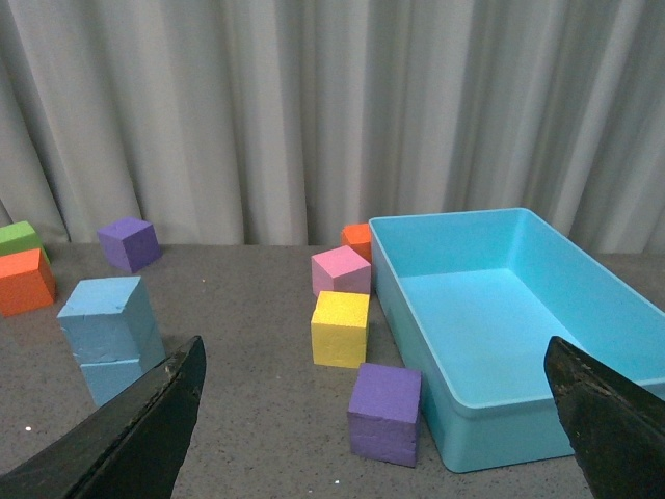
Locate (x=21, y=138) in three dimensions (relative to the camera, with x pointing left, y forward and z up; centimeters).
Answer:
(48.2, 63.3, 17.9)

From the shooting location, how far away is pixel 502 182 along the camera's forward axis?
659 millimetres

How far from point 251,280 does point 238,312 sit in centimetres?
7.8

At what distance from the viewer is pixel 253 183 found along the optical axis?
0.690 metres

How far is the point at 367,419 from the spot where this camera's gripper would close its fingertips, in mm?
271

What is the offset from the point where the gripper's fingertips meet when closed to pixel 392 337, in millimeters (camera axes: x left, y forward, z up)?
(-65, 411, -80)

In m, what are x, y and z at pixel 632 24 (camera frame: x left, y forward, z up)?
(-0.382, 0.525, 0.294)

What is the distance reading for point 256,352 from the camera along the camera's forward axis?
1.599ft

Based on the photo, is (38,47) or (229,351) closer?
(229,351)

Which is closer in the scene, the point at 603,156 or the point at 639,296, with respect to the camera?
the point at 639,296

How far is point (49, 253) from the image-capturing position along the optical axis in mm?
696

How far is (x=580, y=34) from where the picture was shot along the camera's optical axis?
22.25 inches

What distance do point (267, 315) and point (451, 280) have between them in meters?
0.274

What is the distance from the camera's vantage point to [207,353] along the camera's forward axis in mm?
487

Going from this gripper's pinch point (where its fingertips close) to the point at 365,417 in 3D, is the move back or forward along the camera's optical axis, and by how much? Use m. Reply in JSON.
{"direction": "forward", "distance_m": 0.244}

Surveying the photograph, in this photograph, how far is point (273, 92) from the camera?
1.947 feet

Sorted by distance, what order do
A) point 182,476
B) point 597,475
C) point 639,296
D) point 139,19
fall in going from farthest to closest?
point 139,19
point 639,296
point 182,476
point 597,475

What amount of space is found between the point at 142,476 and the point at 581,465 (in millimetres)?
88

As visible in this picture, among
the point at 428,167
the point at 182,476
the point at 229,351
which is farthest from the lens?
the point at 428,167

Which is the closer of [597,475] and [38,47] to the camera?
[597,475]

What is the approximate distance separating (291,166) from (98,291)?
35.3 centimetres

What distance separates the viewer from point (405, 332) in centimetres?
43.6

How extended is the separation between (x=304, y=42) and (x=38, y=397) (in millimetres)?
556

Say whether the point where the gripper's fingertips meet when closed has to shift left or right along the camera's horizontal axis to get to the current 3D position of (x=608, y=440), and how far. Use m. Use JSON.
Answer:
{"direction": "right", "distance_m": 0.045}

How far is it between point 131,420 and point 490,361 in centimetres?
46.4

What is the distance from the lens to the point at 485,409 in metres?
0.300

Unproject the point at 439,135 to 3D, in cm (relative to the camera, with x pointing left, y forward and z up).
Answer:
(-16.0, 62.3, 18.0)
